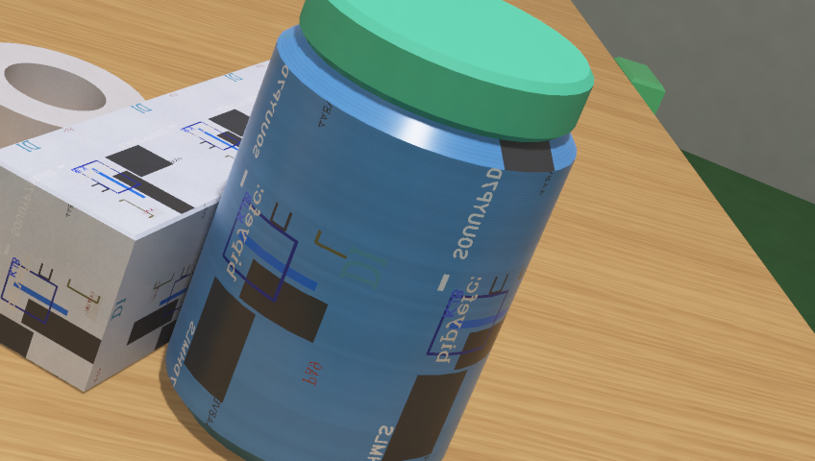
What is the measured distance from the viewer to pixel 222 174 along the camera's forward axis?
0.457m

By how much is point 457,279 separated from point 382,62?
0.053 meters

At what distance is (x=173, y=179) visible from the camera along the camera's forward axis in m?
0.443

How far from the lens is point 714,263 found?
2.192 feet

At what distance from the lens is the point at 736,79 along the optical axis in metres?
3.814

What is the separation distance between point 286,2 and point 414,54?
400 millimetres

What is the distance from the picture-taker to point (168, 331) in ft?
1.491

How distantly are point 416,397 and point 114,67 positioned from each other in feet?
0.839

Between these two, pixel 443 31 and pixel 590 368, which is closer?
pixel 443 31

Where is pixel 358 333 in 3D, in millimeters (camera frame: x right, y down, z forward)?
(-11, 24, 399)

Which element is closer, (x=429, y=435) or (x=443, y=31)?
(x=443, y=31)

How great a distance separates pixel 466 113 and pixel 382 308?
50mm

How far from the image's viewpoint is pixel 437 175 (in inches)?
15.11

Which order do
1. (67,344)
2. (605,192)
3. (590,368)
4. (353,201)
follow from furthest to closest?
(605,192)
(590,368)
(67,344)
(353,201)

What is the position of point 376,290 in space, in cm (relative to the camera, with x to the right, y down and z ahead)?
(-0.7, 1.4, 39.5)

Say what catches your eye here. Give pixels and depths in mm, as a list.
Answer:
- jar [376,228]: 389 mm

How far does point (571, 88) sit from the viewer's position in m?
0.394

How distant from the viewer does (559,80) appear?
393mm
